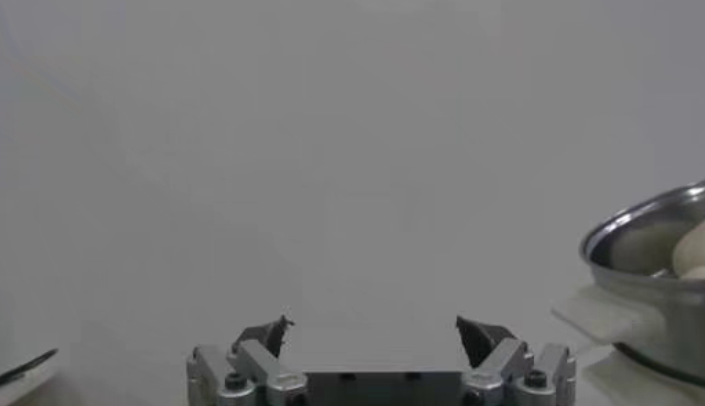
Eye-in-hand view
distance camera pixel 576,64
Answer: 59.7 cm
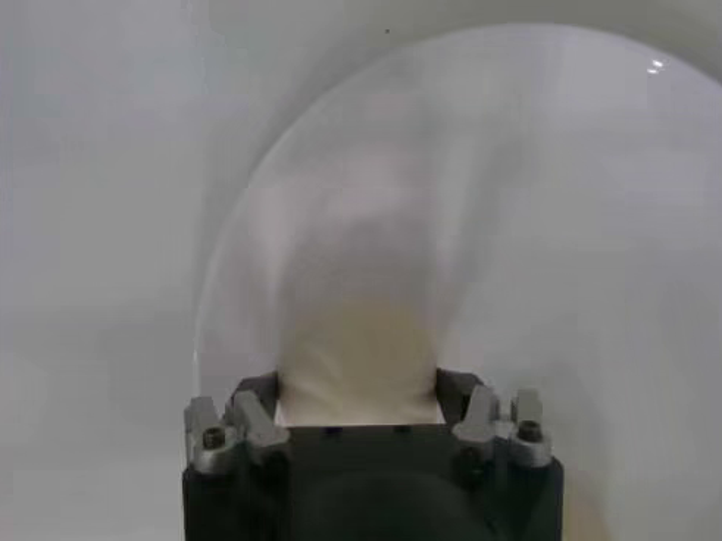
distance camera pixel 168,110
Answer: 24.8 cm
